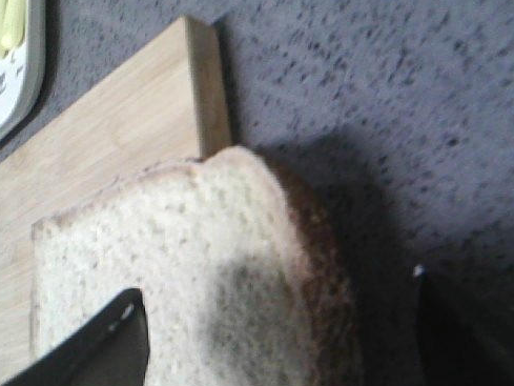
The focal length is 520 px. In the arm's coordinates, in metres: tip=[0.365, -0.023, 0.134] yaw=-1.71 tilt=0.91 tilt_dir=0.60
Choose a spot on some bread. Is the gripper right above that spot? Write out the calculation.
Bread: pixel (224, 242)
Spot straight below the gripper: (293, 320)
Offset right in the picture ≈ -0.022 m
Offset up in the picture ≈ 0.020 m
Picture right, in the arm's axes = (cos(yaw), sin(yaw)) = (cos(-1.71), sin(-1.71)) = (-0.139, -0.990)
Picture up, in the arm's axes = (-sin(yaw), cos(yaw)) = (0.990, -0.139)
Move = offset right × picture right + offset up × picture up = -0.022 × (-0.139, -0.990) + 0.020 × (0.990, -0.139) = (0.023, 0.019) m
New position = tip + move = (0.365, -0.023) + (0.023, 0.019) = (0.388, -0.004) m
Length of the move = √(0.023² + 0.019²) = 0.030 m
Lined up (within 0.02 m)? 0.030 ≥ 0.02, so no
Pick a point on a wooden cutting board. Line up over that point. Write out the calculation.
Wooden cutting board: pixel (157, 110)
Spot straight below the gripper: (293, 320)
Offset right in the picture ≈ -0.078 m
Offset up in the picture ≈ 0.078 m
Picture right, in the arm's axes = (cos(yaw), sin(yaw)) = (cos(-1.71), sin(-1.71)) = (-0.139, -0.990)
Picture up, in the arm's axes = (-sin(yaw), cos(yaw)) = (0.990, -0.139)
Move = offset right × picture right + offset up × picture up = -0.078 × (-0.139, -0.990) + 0.078 × (0.990, -0.139) = (0.088, 0.066) m
New position = tip + move = (0.365, -0.023) + (0.088, 0.066) = (0.453, 0.043) m
Length of the move = √(0.088² + 0.066²) = 0.110 m
Lined up before the move (within 0.02 m)? 0.110 ≥ 0.02, so no
